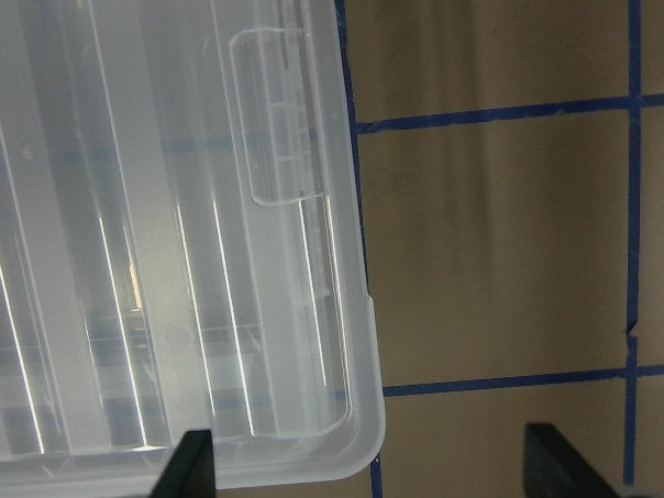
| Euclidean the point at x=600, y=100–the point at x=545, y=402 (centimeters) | 27.3 |
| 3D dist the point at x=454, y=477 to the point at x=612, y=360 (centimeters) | 18.4 |
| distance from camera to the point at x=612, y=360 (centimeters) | 46.8 |
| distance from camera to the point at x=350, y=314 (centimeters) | 24.5 |
